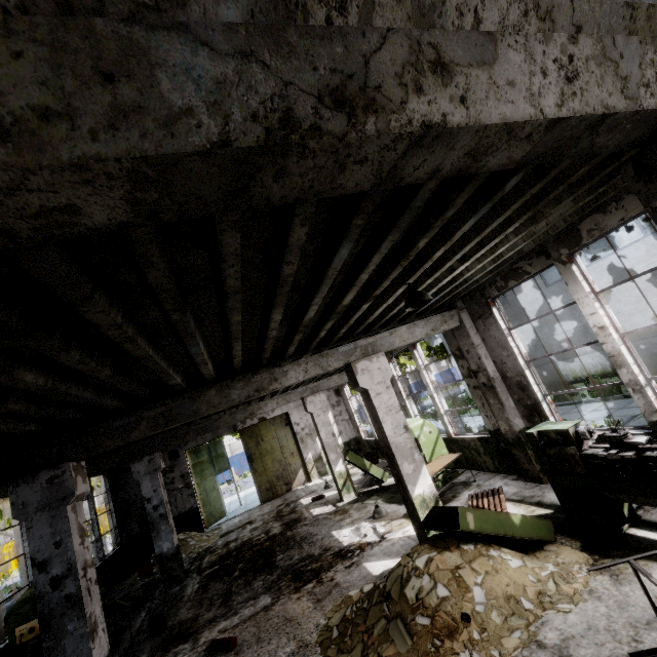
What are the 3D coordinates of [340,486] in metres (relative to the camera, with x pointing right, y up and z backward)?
(0.43, -5.69, -11.85)

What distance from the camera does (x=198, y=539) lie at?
13.5 m

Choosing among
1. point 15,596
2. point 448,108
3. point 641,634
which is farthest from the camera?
point 15,596

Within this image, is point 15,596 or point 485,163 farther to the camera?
point 15,596

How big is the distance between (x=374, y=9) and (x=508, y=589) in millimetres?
5971

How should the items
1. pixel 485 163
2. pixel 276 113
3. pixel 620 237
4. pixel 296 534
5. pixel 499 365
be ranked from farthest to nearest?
pixel 620 237 > pixel 296 534 > pixel 499 365 > pixel 485 163 > pixel 276 113

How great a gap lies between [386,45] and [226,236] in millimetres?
1483

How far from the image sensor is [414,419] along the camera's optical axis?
10.2 m

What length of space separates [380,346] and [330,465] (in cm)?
680

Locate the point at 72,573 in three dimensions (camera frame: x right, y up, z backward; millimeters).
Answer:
(-3825, -3657, -4906)

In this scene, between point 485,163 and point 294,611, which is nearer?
point 485,163

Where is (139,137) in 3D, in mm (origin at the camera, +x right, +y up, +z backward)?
(-464, 469, -805)

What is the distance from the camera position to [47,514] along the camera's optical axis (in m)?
5.05

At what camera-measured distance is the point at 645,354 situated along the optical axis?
534 inches

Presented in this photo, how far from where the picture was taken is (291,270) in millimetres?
3059

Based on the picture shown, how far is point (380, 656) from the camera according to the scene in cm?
421

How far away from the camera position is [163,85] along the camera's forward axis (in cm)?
82

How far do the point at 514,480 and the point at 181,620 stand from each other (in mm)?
8491

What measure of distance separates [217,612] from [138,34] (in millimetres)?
9754

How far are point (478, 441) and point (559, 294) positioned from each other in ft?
36.1

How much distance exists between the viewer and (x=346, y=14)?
38.2 inches

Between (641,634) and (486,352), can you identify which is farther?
(486,352)

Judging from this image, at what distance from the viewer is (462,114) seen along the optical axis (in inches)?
45.1
